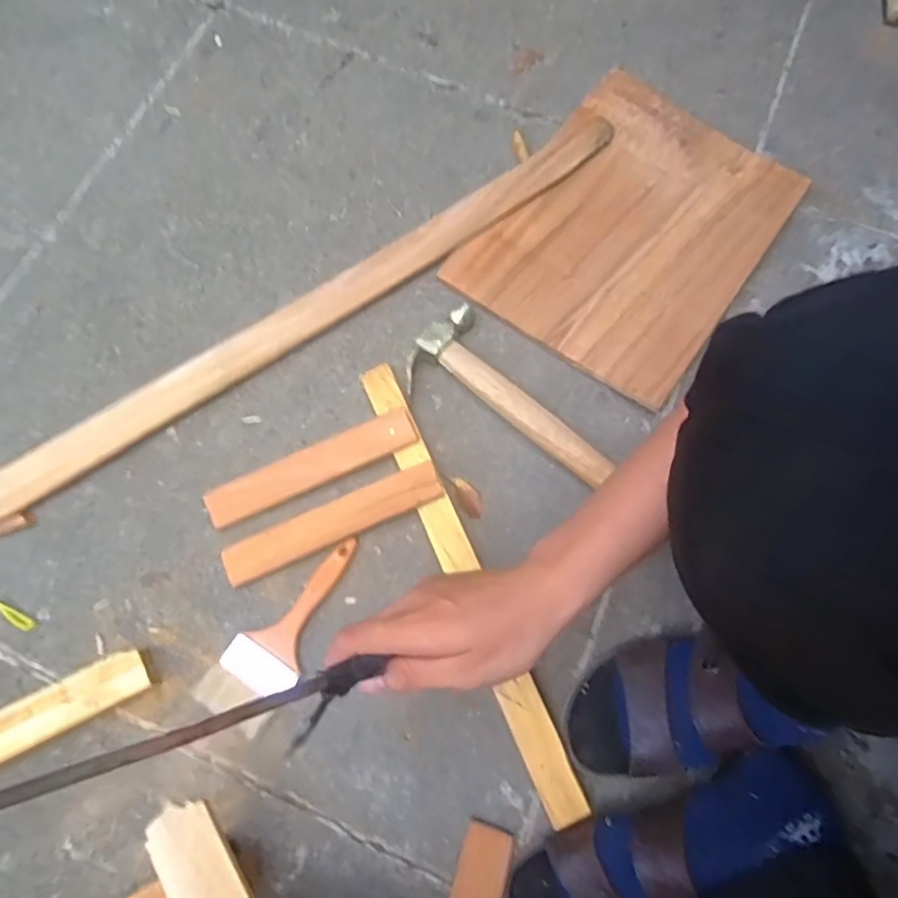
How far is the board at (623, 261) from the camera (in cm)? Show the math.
Edge pixels: (694, 116), (542, 344)
Actual span across the line of sight: about 31.0 cm
Apparent span = sqrt((694 - 542)^2 + (344 - 116)^2) = 274 px
Focal length: about 630 px
Distance = focal length * actual span / apparent span = 630 * 31.0 / 274 = 71.3 cm
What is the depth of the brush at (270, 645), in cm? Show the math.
Edge pixels: (192, 693), (357, 546)
Actual span across the line of sight: about 20.2 cm
Apparent span = sqrt((357 - 192)^2 + (693 - 546)^2) = 221 px
Distance = focal length * actual span / apparent span = 630 * 20.2 / 221 = 57.6 cm
